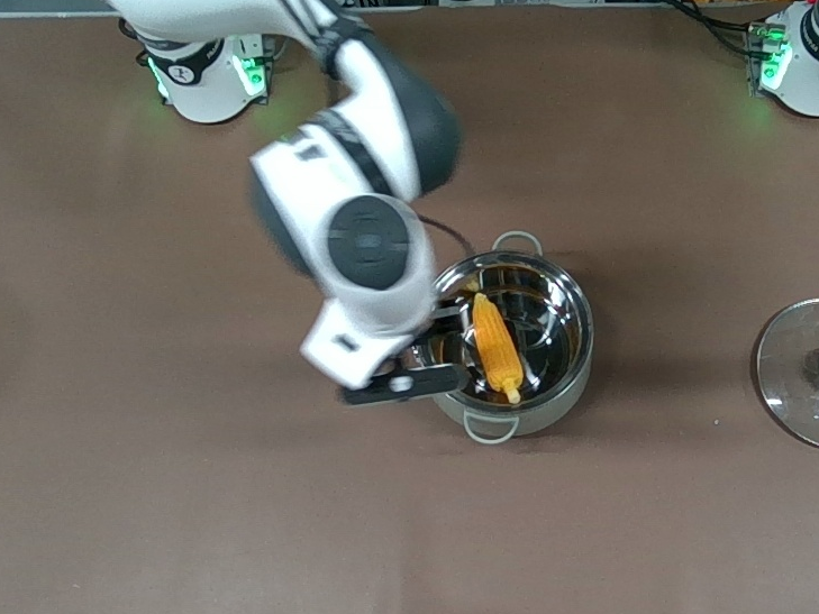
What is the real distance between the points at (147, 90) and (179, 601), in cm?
87.7
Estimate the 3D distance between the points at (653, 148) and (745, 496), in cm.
59.0
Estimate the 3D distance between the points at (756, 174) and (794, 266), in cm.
17.4
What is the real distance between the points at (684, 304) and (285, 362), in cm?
62.4
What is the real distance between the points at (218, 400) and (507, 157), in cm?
60.5
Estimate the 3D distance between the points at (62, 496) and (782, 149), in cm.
125.1
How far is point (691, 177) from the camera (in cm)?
122.3
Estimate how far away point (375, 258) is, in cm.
52.5
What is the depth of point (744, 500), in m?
1.04
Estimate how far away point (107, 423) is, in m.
1.10
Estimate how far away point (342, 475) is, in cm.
106.7
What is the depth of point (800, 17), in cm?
119.6
